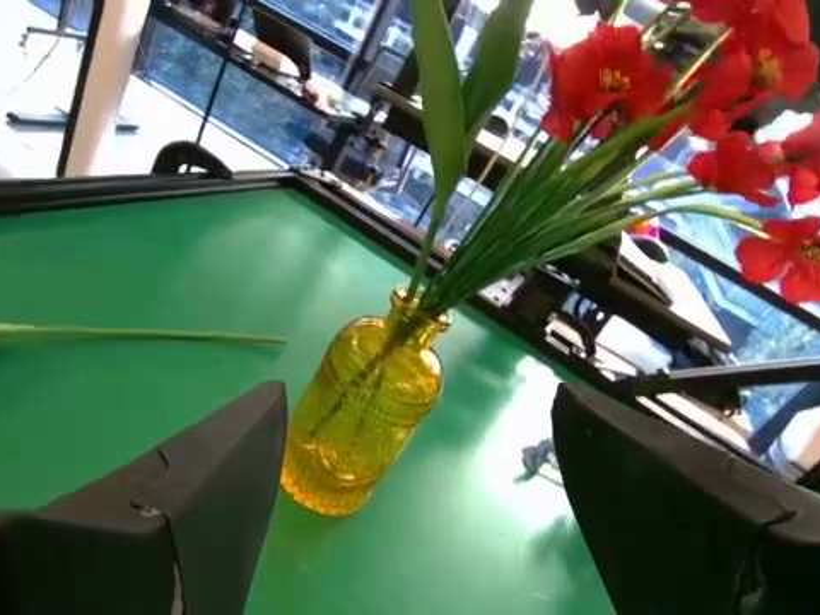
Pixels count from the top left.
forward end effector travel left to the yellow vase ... 154 millimetres
